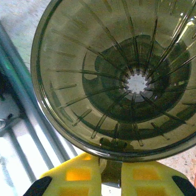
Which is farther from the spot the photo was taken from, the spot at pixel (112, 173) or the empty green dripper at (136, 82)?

The empty green dripper at (136, 82), I'd say.

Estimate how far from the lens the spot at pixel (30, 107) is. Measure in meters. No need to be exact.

It's 0.23 meters away.

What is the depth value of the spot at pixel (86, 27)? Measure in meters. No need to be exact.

Estimated at 0.11 meters.

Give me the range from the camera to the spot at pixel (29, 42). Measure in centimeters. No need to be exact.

26 centimeters or so.

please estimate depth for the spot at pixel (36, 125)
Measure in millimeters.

Estimated at 225 millimeters.

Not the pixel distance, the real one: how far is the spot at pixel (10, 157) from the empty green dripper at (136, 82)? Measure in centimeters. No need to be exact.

Straight line: 20 centimeters.

